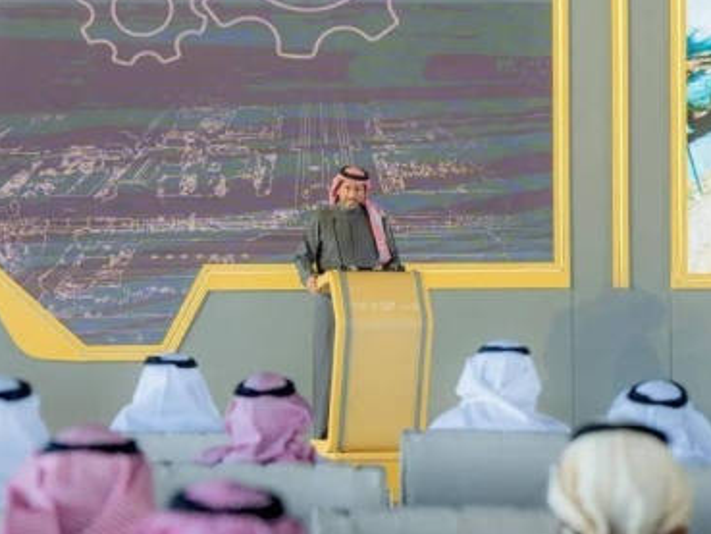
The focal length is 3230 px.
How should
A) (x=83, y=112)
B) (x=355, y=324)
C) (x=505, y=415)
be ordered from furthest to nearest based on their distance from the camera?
1. (x=83, y=112)
2. (x=355, y=324)
3. (x=505, y=415)

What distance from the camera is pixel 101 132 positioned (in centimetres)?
1618

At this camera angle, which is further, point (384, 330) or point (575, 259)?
point (575, 259)

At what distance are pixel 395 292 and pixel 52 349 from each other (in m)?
3.65

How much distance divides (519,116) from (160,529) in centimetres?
1276

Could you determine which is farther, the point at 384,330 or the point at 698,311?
the point at 698,311

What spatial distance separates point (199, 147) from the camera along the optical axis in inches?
639

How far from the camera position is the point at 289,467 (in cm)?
675

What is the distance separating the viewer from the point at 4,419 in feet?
21.7

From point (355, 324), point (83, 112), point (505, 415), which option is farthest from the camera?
point (83, 112)

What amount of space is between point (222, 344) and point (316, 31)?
1.65 m

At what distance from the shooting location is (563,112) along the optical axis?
16.4 m

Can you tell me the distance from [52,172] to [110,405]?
47.4 inches

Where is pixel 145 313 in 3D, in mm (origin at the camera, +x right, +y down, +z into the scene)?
(-1052, 232, 16214)

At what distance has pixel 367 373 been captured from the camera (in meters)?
13.0

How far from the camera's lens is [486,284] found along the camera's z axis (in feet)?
53.7

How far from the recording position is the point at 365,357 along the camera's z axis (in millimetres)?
12946

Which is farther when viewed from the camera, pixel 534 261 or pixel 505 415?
pixel 534 261

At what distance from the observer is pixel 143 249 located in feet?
53.1

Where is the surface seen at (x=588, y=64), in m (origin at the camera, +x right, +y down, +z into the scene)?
(1.19, -1.03, 16.49)

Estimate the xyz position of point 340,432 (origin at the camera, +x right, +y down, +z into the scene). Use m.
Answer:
(-0.06, 0.67, 13.13)

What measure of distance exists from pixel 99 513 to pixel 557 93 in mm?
11910

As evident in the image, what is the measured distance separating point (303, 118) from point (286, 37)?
16.7 inches
